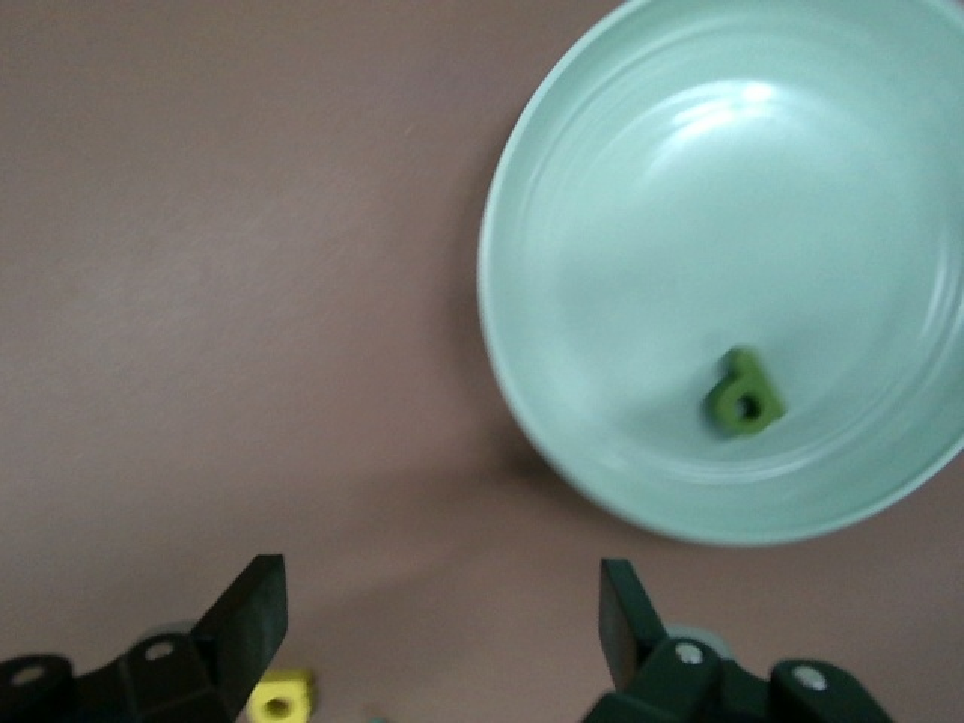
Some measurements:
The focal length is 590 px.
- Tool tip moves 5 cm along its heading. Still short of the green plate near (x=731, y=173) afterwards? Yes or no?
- Yes.
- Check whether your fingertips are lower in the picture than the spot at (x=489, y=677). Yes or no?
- No.
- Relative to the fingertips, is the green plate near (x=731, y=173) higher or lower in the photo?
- Higher.
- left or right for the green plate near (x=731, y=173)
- Right.
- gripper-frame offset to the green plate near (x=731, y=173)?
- 10.2 cm to the right, then 12.3 cm up, then 6.5 cm forward.
